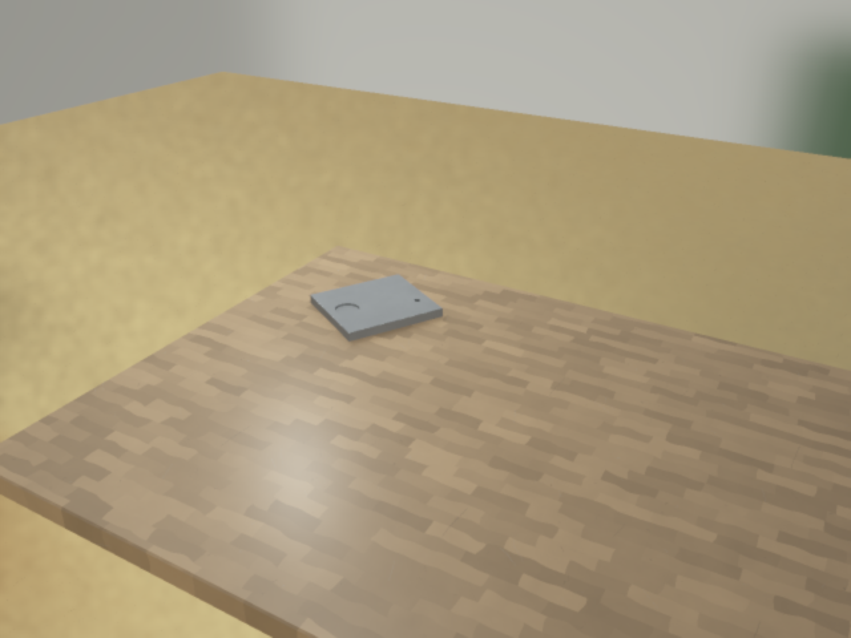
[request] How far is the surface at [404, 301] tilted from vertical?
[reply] 90 deg
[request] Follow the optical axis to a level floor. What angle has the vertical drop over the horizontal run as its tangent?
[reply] 28 deg
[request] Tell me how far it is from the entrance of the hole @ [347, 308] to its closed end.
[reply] 4 mm
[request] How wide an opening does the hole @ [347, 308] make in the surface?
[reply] 36 mm
